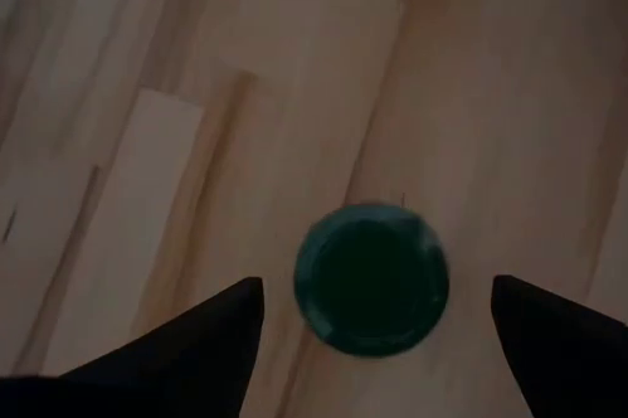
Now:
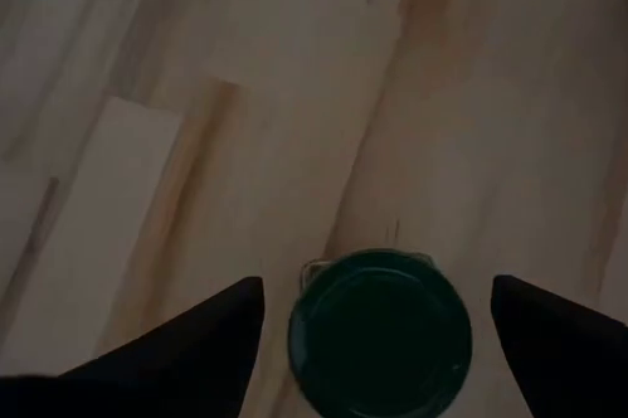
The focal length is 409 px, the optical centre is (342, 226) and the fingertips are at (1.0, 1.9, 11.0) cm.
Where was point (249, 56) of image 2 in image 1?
[264, 46]
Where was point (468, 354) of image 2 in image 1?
[443, 289]
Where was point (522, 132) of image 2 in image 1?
[520, 106]
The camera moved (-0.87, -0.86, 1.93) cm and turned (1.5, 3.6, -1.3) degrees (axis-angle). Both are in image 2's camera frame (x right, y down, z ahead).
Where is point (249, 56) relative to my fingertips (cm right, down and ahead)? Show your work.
Same point in image 1: (264, 46)
Lens distortion: small
With the camera's turn undone = (264, 46) rotated by (-1.5, -3.6, 1.3) degrees = (242, 54)
Parallax in x = 242 − 249 = -7 px, too small to triangulate
Depth ≈ 21.7 cm
Right of the camera = (x − centre x) × depth ÷ focal length = (249 − 342) × 21.7 ÷ 409 = -4.9 cm
Down from the camera = (y − centre y) × depth ÷ focal length = (56 − 226) × 21.7 ÷ 409 = -9.0 cm
From the fingertips = (right, down, depth) − fingertips = (-4.9, -9.0, 21.7) − (1.0, 1.9, 11.0) = (-5.9, -10.9, 10.7) cm
Between the fingers? no
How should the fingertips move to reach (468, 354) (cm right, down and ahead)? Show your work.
Same point in image 1: (443, 289)
Lens distortion: small
With the camera's turn undone = (443, 289) rotated by (-1.5, -3.6, 1.3) degrees = (415, 301)
Parallax in x = 415 − 468 = -53 px
Pixels from centre = 415 − 342 = 73 px
Depth = (focal length × move right − pixels from centre × move ahead) ÷ parallax = (409 × (-0.87) − 73 × 1.93) ÷ (-53) = (-355.83 − 140.89) ÷ (-53) = -496.72 ÷ (-53) = 9.4 cm
Right of the camera = (x − centre x) × depth ÷ focal length = (468 − 342) × 9.4 ÷ 409 = 2.9 cm
Down from the camera = (y − centre y) × depth ÷ focal length = (354 − 226) × 9.4 ÷ 409 = 2.9 cm
From the fingertips = (right, down, depth) − fingertips = (2.9, 2.9, 9.4) − (1.0, 1.9, 11.0) = (1.9, 1.0, -1.6) cm
Between the fingers? yes
